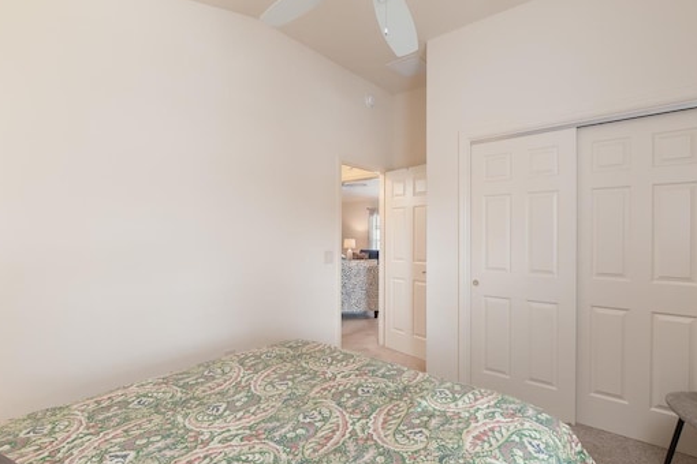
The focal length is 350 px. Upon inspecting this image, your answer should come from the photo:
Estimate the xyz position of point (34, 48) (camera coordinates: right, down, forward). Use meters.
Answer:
(-1.51, -0.89, 1.88)

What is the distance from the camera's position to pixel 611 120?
1.99 metres

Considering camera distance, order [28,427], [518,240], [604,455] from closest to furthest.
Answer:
[28,427] < [604,455] < [518,240]

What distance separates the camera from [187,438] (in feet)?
3.37

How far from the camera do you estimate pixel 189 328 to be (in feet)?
7.53

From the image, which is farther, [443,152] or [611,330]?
[443,152]

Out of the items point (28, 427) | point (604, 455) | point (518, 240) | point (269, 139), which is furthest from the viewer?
point (269, 139)

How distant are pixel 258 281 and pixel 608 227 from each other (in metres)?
2.34

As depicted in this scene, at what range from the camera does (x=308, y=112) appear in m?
2.98

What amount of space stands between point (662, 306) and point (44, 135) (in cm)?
336

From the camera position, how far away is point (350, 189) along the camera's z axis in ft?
27.3

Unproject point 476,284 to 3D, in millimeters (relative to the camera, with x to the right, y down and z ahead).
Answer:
(940, 388, 2473)

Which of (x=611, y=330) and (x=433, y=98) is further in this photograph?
(x=433, y=98)

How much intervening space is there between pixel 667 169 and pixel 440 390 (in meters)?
1.79

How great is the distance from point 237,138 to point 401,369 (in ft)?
6.28

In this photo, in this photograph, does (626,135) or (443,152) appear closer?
(626,135)

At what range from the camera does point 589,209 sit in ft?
6.78

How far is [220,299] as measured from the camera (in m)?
2.44

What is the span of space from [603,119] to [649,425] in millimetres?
1784

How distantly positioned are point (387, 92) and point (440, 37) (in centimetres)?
108

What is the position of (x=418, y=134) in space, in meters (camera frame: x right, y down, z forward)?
(0.74, -0.99, 3.59)

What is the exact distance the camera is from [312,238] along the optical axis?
9.81 ft

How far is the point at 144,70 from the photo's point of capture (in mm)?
2183
